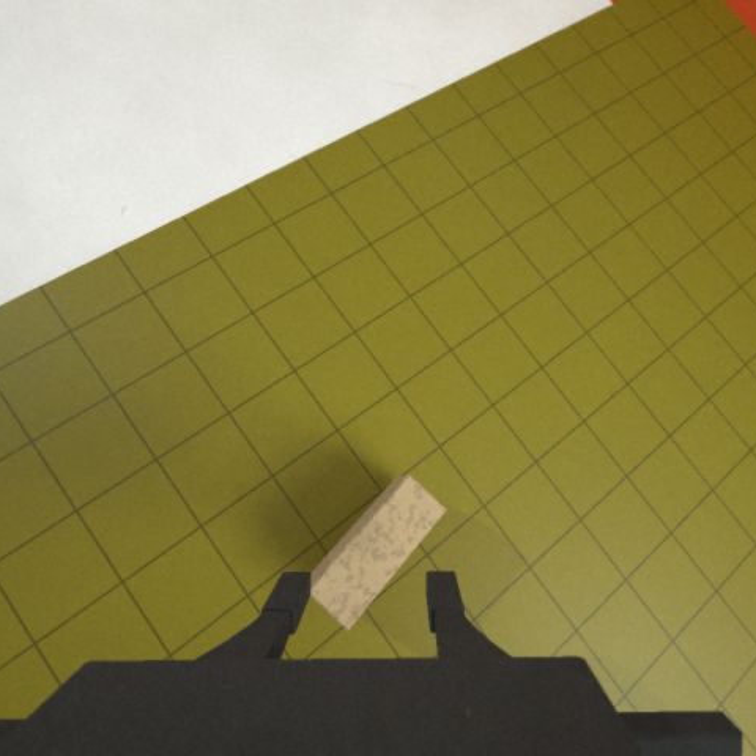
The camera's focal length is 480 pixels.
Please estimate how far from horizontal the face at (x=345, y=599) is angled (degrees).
~0 deg.
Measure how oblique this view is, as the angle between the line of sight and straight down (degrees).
~16 deg.
